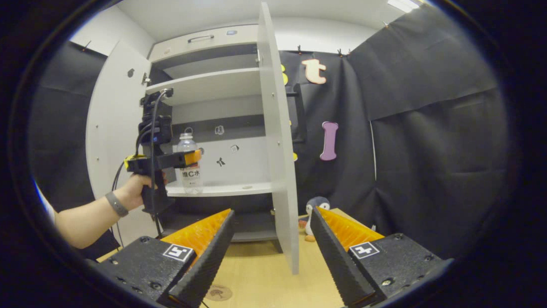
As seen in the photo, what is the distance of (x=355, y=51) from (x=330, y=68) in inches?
12.25

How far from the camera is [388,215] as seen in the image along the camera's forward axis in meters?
0.892

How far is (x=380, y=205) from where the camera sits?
99.1 centimetres

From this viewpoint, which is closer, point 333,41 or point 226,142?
point 226,142

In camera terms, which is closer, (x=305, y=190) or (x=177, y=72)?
(x=177, y=72)

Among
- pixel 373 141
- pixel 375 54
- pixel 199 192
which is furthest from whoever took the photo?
pixel 373 141

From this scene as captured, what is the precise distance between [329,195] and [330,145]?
0.432 metres

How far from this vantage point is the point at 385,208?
93.3 cm

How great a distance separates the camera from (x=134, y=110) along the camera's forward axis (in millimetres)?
395

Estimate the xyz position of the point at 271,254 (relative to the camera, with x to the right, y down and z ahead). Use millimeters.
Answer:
(-4, 518, 597)

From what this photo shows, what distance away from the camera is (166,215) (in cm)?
60.8

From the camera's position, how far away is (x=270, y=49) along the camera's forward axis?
0.794ft

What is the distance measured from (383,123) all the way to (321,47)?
912 mm

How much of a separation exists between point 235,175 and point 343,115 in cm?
88.9

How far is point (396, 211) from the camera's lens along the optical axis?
2.684 ft

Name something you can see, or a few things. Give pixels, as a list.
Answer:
- small plush penguin [312,209]
- round brown coaster [218,293]
- light wooden tabletop [267,285]
- bottle [189,164]

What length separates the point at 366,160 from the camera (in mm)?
1084

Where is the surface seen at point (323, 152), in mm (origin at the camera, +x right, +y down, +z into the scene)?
(356, -12, 1099)
